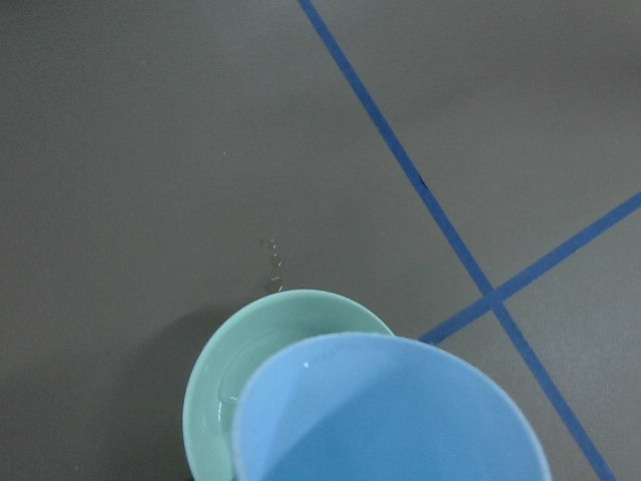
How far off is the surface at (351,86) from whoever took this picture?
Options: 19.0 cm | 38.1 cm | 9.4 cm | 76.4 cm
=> 38.1 cm
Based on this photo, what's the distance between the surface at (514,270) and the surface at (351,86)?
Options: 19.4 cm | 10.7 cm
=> 19.4 cm
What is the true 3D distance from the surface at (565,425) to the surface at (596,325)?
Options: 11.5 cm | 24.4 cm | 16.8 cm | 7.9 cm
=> 7.9 cm
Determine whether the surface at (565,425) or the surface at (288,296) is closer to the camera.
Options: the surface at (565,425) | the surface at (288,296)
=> the surface at (288,296)
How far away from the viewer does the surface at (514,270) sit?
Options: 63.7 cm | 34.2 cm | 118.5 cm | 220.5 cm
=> 34.2 cm
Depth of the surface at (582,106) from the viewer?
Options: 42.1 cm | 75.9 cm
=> 42.1 cm
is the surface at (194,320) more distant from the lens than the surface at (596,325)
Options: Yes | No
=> No
